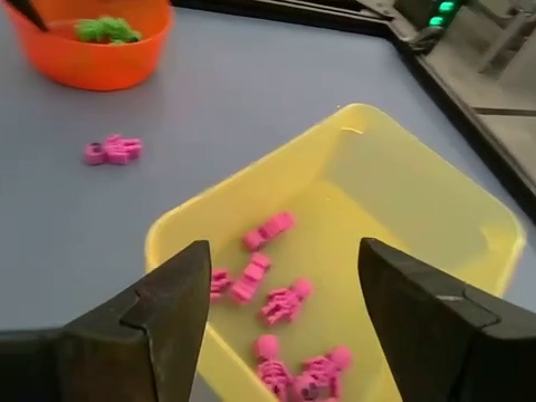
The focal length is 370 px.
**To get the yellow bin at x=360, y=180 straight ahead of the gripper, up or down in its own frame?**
Down.

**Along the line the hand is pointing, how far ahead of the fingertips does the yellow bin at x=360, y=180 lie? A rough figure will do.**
16 cm.

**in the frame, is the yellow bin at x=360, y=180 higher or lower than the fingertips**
Higher.

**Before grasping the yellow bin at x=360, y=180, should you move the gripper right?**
Yes.

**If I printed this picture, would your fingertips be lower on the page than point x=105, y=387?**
No.

